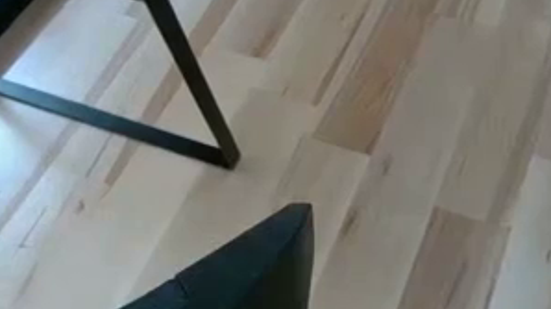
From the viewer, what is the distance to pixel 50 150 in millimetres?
395

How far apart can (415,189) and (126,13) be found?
243 millimetres

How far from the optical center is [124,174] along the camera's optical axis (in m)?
0.376

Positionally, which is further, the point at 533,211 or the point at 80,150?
the point at 80,150

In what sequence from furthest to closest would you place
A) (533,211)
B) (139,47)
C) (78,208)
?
1. (139,47)
2. (78,208)
3. (533,211)

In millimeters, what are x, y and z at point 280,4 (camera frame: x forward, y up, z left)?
(424, 105, -5)

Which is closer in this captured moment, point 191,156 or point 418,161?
point 418,161

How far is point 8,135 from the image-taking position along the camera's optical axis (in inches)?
16.01

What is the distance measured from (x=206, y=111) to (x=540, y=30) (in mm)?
224

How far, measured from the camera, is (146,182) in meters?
0.370

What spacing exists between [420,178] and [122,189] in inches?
6.76

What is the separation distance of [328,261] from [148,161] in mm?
127

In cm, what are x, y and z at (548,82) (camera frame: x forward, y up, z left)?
(34.9, 4.5, -17.0)

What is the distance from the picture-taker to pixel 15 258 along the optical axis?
362 millimetres

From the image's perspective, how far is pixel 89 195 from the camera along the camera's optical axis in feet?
1.225

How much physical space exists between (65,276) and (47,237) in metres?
0.028

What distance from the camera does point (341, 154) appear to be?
0.354 metres

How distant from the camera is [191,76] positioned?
293 millimetres

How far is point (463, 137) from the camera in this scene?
1.124 feet

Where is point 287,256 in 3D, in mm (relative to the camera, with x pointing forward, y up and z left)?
(88, -15, -2)

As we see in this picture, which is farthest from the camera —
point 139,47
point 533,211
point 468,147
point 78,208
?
point 139,47

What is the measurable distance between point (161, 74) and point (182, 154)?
0.214 ft
